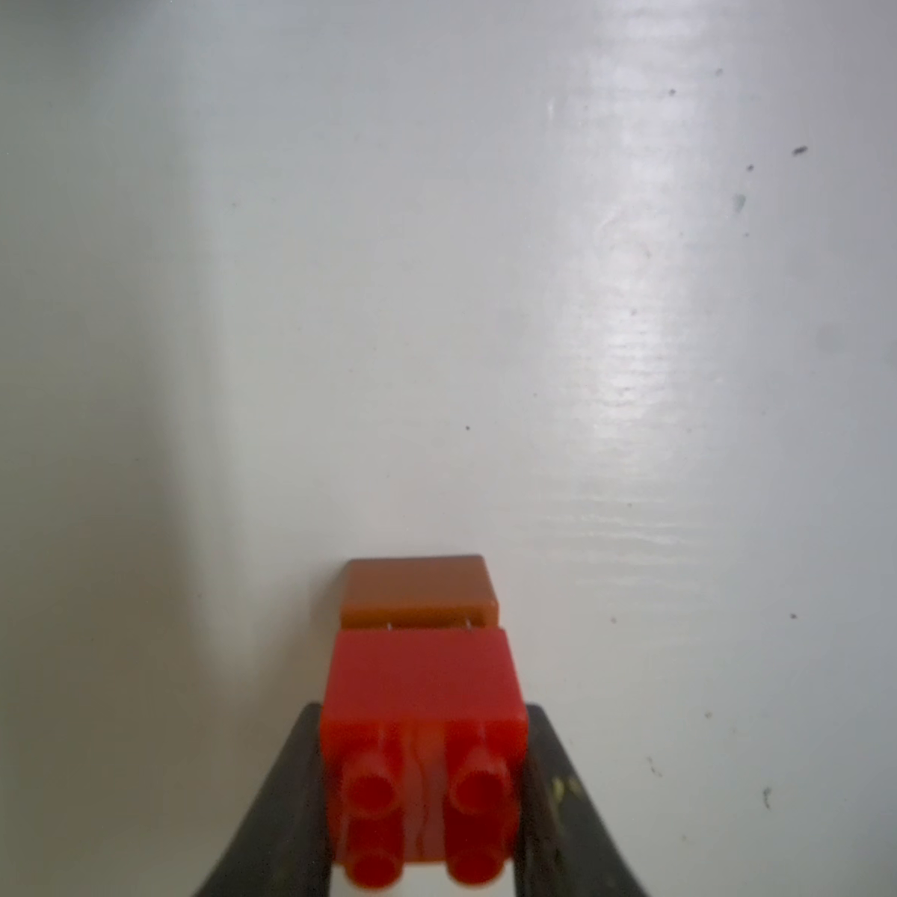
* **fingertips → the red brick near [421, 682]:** 2.2 centimetres.
